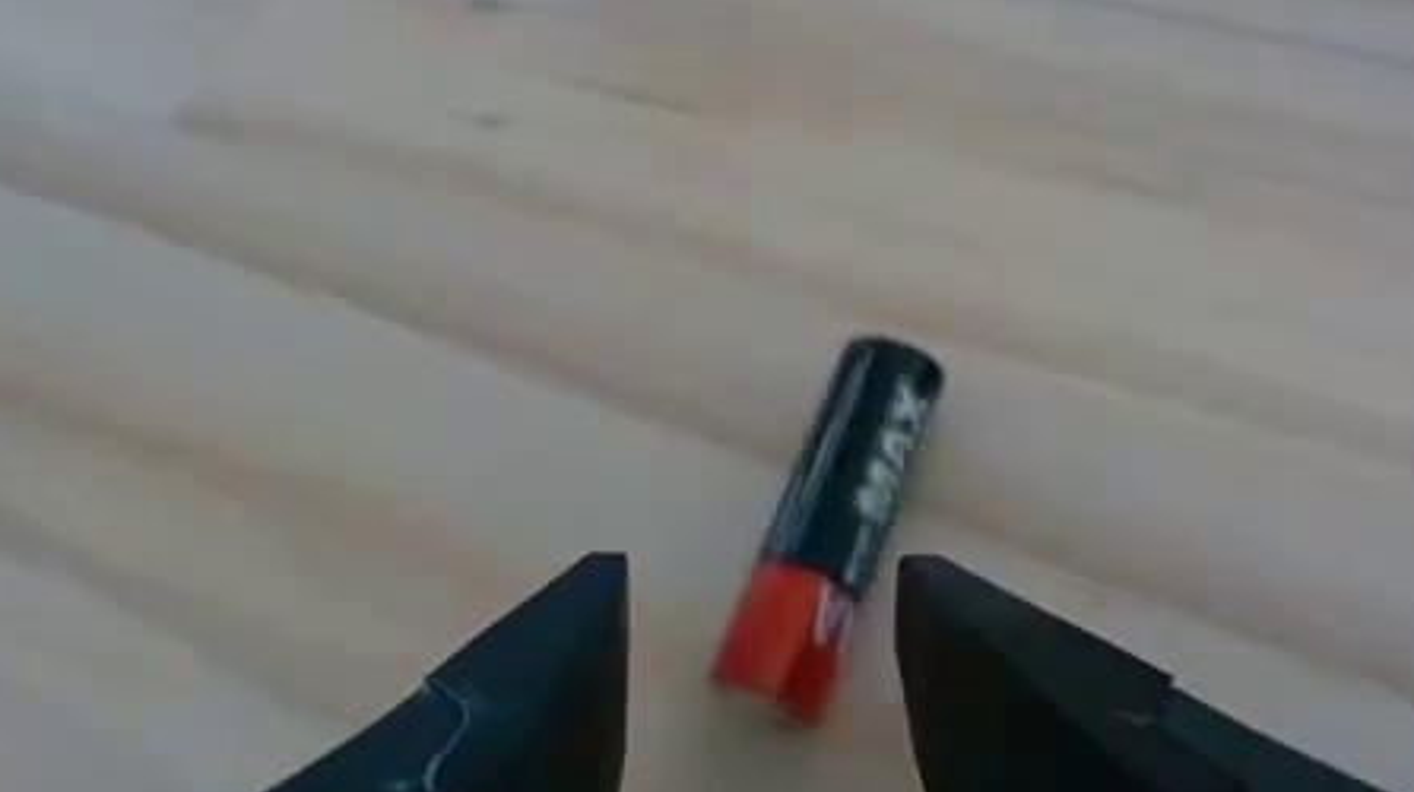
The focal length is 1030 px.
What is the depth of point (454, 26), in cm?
19.4
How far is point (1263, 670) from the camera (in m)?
0.122
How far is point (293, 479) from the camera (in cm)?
15.4
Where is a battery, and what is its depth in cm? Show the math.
Position in the image: (844, 492)
Edge pixels: (764, 699), (899, 343)
Size in the image = sqrt((899 - 764)^2 + (699 - 343)^2) = 381 px
Real size ≈ 4.9 cm
Depth = focal length * real size / size in the image = 1030 * 4.9 / 381 = 13.2 cm
